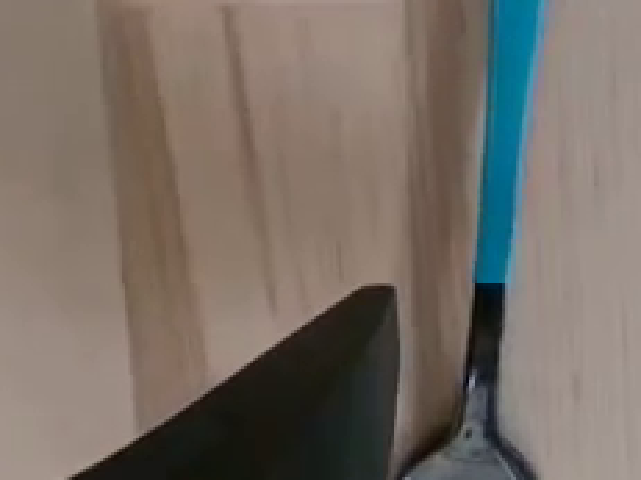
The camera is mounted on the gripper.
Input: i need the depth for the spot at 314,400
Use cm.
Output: Close to 7.7 cm.
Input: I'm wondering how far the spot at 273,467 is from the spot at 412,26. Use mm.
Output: Somewhere around 77 mm.
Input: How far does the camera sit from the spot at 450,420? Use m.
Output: That's 0.142 m.
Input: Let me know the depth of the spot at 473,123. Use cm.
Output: Somewhere near 12.9 cm.
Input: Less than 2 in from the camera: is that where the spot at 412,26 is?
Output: Nope.
